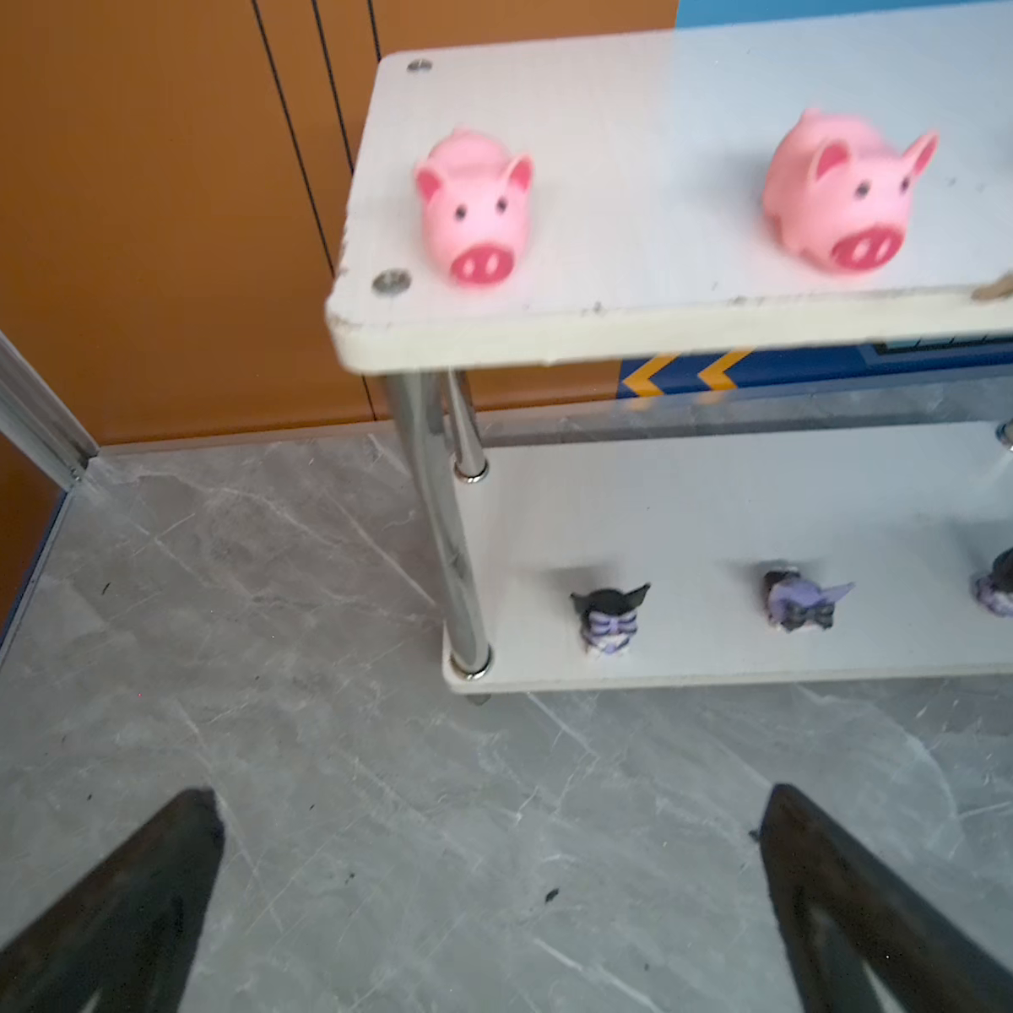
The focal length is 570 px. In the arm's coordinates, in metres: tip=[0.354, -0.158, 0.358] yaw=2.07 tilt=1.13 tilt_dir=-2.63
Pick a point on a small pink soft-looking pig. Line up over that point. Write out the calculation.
Small pink soft-looking pig: pixel (837, 195)
Where the gripper would land: (500, 931)
Error right in the image ≈ 0.094 m
Error up in the image ≈ 0.131 m
Image right, in the arm's axes = (cos(yaw), sin(yaw)) = (cos(2.07), sin(2.07)) = (-0.479, 0.878)
Image up, in the arm's axes = (-sin(yaw), cos(yaw)) = (-0.878, -0.479)
Move = error right × image right + error up × image up = 0.094 × (-0.479, 0.878) + 0.131 × (-0.878, -0.479) = (-0.160, 0.020) m
New position = tip + move = (0.354, -0.158) + (-0.160, 0.020) = (0.194, -0.138) m
Length of the move = √((-0.160)² + 0.020²) = 0.161 m
Lined up to begin with (within 0.02 m)? 0.161 ≥ 0.02, so no
